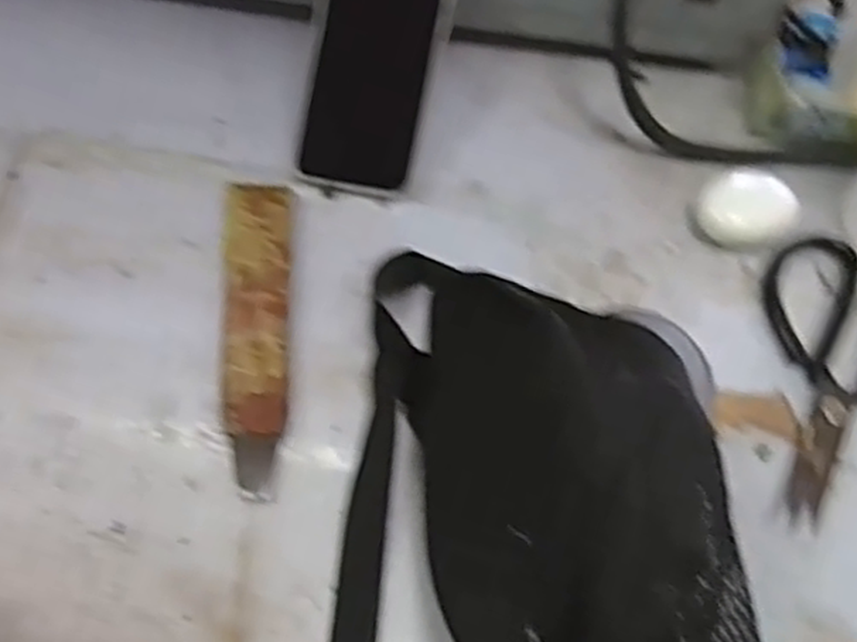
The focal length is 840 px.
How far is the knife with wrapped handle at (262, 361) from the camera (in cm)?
47.0
